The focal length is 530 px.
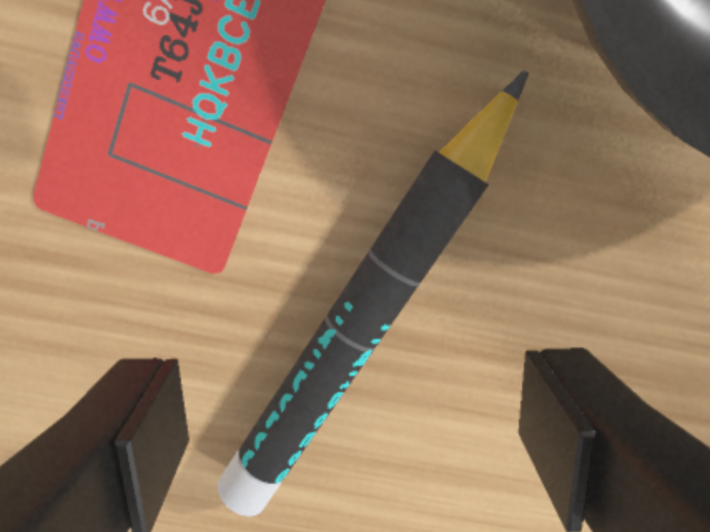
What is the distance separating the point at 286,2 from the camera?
12.7 cm

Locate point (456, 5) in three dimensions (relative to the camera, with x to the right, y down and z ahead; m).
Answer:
(0.025, -0.064, 0.130)

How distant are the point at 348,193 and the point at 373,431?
77 millimetres

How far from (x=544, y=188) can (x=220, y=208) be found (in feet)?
0.292

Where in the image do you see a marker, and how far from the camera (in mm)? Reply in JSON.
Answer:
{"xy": [368, 305], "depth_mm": 138}

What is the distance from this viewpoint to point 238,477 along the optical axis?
0.156 m

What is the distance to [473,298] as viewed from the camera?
157mm

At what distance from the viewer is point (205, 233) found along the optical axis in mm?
145

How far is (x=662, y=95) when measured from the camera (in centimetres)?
11.9

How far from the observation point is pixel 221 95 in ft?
0.437

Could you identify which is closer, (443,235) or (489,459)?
(443,235)

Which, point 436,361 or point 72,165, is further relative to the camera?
point 436,361

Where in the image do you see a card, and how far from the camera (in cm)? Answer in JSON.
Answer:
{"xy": [178, 85], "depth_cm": 13.2}

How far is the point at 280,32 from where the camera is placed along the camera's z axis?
129mm

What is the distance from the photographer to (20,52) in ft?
0.420

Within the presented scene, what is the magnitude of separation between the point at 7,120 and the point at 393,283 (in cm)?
10.8

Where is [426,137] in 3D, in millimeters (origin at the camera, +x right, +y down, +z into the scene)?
(19, -34, 141)

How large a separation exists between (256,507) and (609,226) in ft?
0.428
